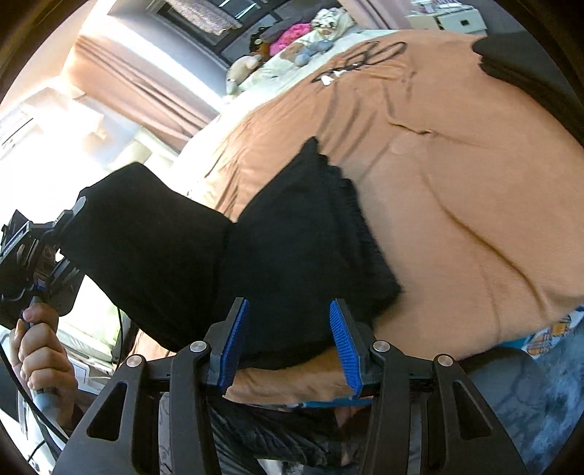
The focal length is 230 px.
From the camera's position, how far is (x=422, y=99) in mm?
269

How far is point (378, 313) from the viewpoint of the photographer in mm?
184

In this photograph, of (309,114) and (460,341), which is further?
(309,114)

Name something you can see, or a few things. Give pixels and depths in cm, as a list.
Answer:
- bedspread (456, 183): 18.4 cm

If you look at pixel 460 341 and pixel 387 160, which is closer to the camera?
pixel 460 341

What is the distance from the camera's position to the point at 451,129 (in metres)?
0.213

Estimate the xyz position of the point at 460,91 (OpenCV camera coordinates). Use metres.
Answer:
(0.261, -0.238, 0.220)

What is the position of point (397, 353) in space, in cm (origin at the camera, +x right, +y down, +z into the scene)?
(3.9, 3.9, 7.2)

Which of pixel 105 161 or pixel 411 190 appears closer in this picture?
pixel 411 190

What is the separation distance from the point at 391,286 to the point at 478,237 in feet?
0.298

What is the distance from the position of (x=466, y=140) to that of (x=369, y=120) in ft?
0.587

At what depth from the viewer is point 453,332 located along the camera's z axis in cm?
13.3

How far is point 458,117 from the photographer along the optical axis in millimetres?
210

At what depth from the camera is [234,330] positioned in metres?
0.090

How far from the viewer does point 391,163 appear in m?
0.260

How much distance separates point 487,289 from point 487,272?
0.56 inches

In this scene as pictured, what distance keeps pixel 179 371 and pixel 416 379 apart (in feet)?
0.269

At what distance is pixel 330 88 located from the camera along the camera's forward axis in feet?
1.599
